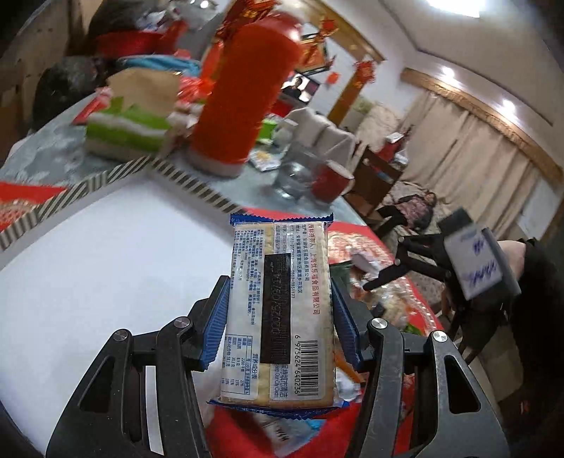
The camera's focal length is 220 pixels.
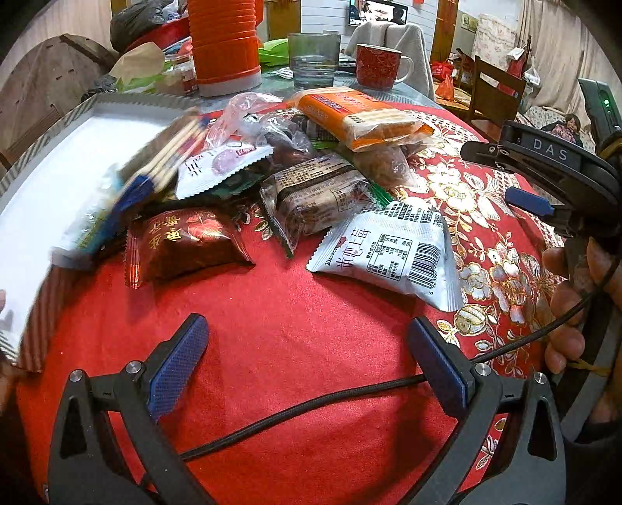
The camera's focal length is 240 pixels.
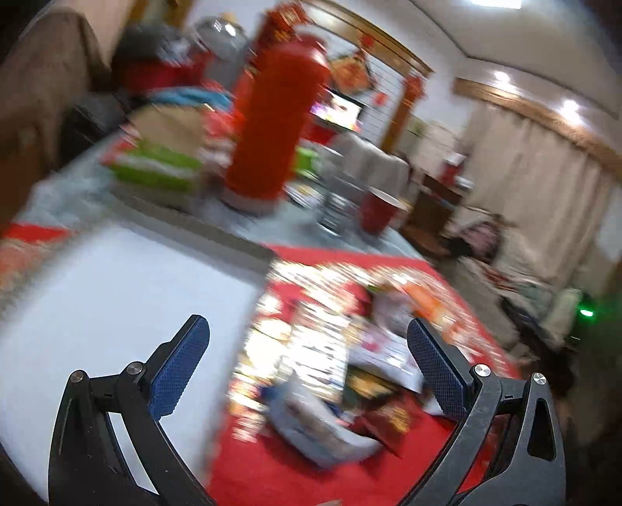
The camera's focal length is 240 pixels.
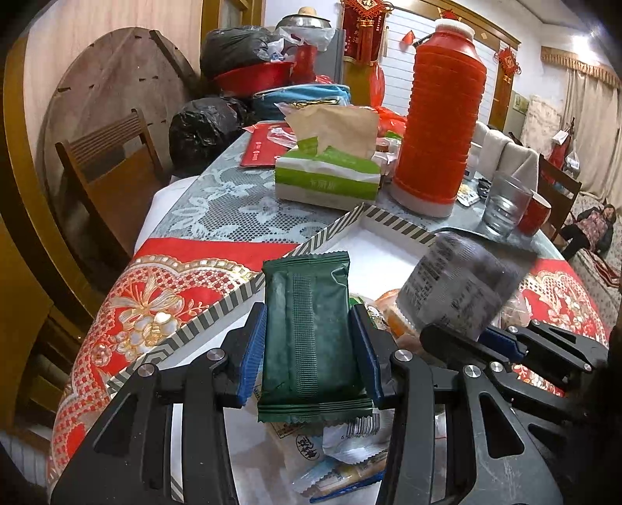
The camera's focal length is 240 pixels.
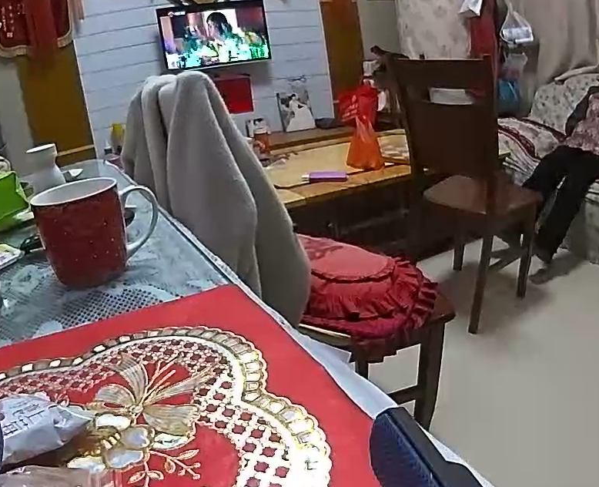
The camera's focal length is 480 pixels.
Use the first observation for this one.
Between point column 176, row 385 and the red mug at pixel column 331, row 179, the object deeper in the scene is the red mug at pixel column 331, row 179.
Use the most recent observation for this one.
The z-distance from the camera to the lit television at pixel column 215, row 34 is 113.7 inches.
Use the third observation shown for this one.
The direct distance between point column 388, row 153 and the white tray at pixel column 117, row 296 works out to 154.5 inches.
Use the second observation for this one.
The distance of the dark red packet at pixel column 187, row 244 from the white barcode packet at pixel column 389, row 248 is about 4.1 inches.
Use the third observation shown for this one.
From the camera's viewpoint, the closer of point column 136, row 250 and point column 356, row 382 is point column 356, row 382.
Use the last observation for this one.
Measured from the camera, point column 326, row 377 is 11.0 inches away.
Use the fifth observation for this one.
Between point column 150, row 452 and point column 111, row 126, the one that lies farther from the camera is point column 111, row 126.
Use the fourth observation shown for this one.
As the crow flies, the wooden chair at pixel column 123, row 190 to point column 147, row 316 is 22.4 inches.
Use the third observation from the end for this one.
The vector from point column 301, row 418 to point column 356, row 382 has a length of 3.0 inches.
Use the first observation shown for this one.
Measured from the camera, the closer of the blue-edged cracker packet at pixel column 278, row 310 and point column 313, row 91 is the blue-edged cracker packet at pixel column 278, row 310.
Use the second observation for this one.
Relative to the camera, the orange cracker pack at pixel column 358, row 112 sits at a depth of 6.0 inches.
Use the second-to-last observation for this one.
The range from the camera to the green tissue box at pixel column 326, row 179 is 12.7 inches.
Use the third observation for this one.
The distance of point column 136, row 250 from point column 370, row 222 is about 17.9 inches.
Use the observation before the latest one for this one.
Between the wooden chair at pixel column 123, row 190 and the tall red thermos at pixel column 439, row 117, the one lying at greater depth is the wooden chair.
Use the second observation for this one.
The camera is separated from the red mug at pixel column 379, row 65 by 12.5 inches.
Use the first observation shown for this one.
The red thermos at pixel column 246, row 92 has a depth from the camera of 12.1 inches.
